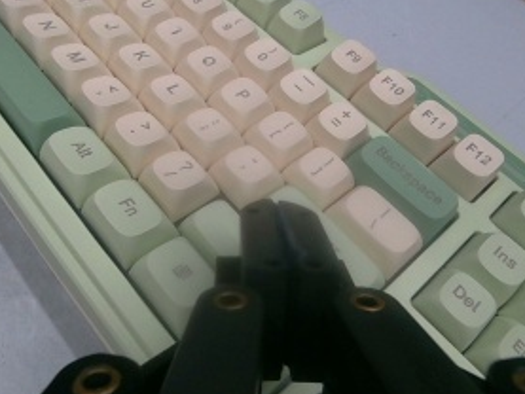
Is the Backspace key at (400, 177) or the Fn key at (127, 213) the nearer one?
the Fn key
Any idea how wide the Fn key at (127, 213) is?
17 mm
